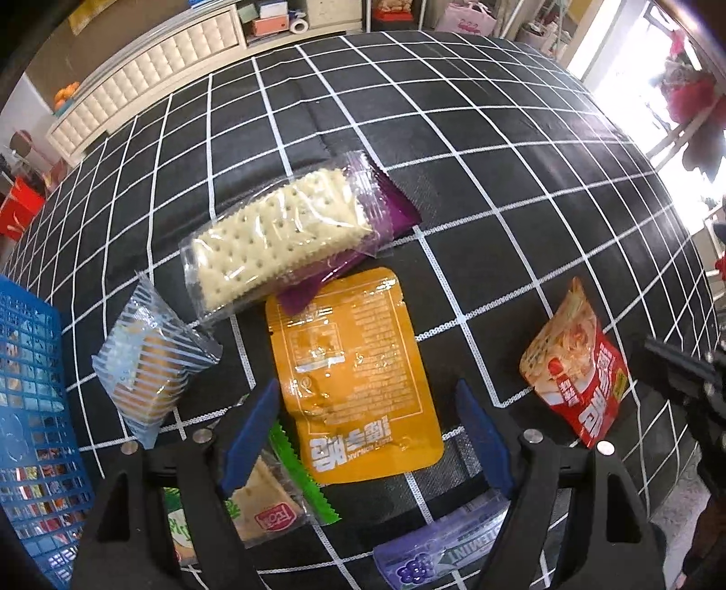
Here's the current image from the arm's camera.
Looking at the surface at (165,199) and the orange pouch at (354,377), what sits nearer the lens is the orange pouch at (354,377).
The depth at the surface at (427,531) is nine centimetres.
Looking through the camera, the surface at (585,339) is about twelve centimetres away.
From the surface at (307,287) to the orange pouch at (354,377) it is four centimetres.
